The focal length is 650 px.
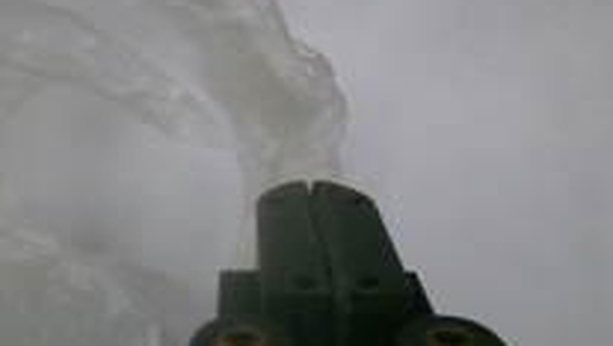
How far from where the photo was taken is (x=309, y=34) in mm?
218

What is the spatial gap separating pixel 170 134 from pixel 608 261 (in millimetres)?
123

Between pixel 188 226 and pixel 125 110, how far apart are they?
0.042 metres

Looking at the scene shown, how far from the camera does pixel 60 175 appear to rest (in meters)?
0.172

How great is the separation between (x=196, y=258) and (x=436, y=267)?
0.204ft

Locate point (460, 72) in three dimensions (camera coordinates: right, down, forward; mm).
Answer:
(49, -32, 215)

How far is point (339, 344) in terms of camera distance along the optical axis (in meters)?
0.079

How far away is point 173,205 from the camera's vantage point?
16.7 cm

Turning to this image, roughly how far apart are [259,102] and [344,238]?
0.081 meters

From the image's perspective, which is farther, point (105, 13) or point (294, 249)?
point (105, 13)

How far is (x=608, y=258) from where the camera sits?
0.581 feet

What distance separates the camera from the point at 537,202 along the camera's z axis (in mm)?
186

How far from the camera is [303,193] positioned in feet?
0.359

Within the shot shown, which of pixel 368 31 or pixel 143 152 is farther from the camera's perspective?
pixel 368 31

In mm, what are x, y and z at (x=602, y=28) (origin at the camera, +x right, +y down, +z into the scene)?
(103, -51, 236)

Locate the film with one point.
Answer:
(66, 19)

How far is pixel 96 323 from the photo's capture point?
143mm

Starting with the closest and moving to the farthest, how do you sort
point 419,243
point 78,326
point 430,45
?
1. point 78,326
2. point 419,243
3. point 430,45
